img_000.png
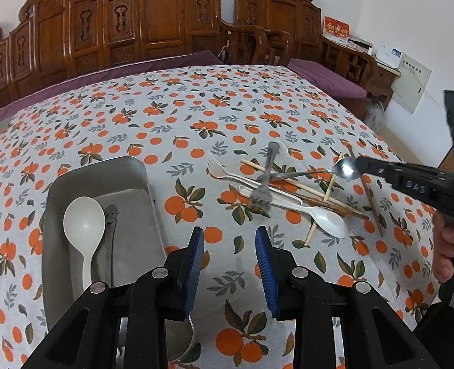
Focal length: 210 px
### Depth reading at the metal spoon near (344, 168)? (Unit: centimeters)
23 centimetres

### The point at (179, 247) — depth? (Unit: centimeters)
21 centimetres

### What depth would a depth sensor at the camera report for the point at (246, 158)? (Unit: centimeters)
32 centimetres

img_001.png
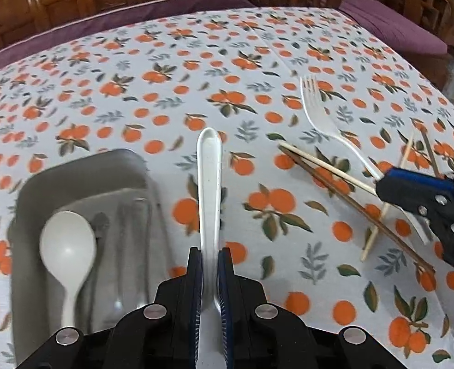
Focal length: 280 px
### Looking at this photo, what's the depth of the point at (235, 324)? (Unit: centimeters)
8 centimetres

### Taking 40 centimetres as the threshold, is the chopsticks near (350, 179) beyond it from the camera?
no

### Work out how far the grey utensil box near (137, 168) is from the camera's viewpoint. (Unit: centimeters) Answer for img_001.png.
24 centimetres

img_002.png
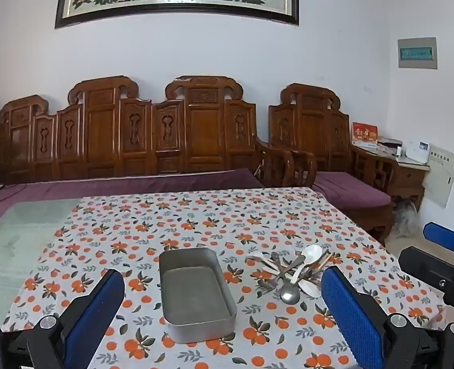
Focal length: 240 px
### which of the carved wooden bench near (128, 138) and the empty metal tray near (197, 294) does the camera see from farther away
the carved wooden bench

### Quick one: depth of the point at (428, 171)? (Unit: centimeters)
148 centimetres

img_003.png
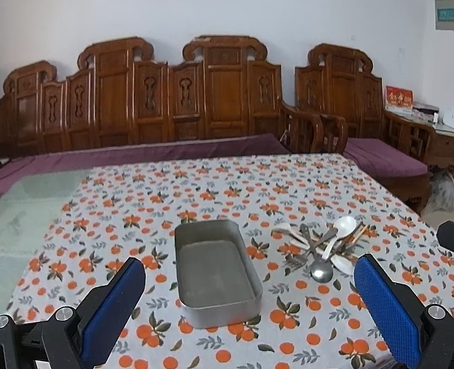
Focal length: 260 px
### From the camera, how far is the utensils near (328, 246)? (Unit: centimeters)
48 centimetres

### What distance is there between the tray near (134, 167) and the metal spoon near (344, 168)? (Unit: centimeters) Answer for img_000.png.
25 centimetres

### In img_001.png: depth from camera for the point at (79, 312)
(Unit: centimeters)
19 centimetres

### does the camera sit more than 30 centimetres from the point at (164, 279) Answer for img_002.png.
yes

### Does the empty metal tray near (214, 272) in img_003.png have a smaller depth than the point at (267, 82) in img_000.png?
yes

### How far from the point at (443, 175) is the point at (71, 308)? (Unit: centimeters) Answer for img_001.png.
43 centimetres

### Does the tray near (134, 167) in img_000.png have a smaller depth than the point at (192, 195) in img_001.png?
yes

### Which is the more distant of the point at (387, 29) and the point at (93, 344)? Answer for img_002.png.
the point at (387, 29)

